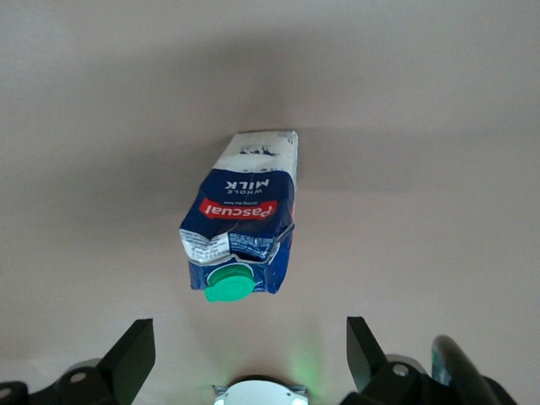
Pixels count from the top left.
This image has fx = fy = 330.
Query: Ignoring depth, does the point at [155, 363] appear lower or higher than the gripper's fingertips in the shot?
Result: lower
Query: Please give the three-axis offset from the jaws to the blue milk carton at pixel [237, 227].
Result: left by 11mm, up by 38mm, forward by 56mm
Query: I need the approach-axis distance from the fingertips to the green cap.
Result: around 59mm
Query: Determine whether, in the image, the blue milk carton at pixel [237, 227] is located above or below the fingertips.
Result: above
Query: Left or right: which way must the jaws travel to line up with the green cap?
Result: left
